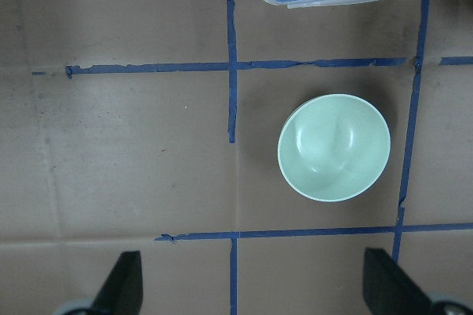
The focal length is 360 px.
Q: Say the move that gets the fingers lined up with the green bowl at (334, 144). Give it in mm.
A: right: 134 / up: 5
Q: Does the TCP fall short of the green bowl after 550 mm along its heading? Reply YES or NO.
A: NO
